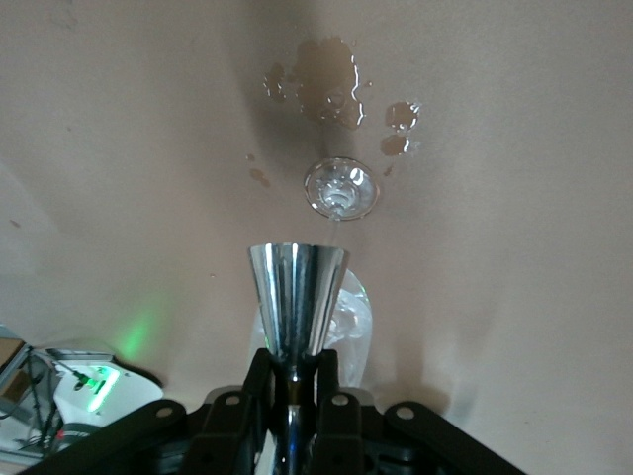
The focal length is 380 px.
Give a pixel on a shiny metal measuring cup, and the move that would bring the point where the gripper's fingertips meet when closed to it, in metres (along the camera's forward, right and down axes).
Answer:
(296, 297), offset (-0.025, 0.002, -0.042)

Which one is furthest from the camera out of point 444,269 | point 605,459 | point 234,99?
point 605,459

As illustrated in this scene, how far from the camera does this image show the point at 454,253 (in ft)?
1.25

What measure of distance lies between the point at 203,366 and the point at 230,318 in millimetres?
197

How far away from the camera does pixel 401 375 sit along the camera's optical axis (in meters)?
0.58

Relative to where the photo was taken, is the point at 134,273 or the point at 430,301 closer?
the point at 430,301

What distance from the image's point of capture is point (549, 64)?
0.25 m

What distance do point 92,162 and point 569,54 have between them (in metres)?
0.41

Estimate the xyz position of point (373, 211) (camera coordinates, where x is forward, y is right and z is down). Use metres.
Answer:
(0.360, 0.050, -0.029)

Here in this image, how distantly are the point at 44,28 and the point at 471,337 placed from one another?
0.52m

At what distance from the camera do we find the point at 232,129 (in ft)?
1.06

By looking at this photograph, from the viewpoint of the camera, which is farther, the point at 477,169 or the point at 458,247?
the point at 458,247

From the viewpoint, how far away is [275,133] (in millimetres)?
318

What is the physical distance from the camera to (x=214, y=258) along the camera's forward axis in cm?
45.4

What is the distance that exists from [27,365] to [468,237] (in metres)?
0.89

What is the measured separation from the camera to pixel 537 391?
546 mm

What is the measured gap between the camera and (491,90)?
264 millimetres

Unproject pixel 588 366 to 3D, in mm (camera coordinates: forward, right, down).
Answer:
(480, 340, 158)
